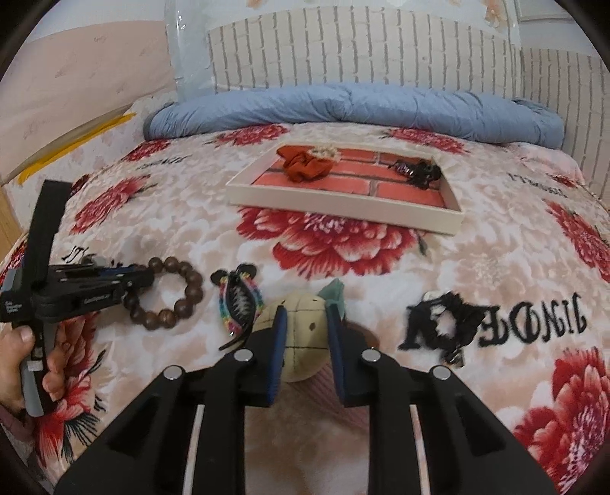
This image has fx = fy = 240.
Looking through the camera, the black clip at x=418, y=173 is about 0.346 m away.
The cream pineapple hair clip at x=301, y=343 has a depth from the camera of 0.113 m.
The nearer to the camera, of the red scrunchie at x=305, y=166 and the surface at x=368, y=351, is the surface at x=368, y=351.
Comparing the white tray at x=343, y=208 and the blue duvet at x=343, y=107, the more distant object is the blue duvet.
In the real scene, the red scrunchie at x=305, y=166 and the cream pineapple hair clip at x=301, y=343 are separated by 0.320 m, point to point.
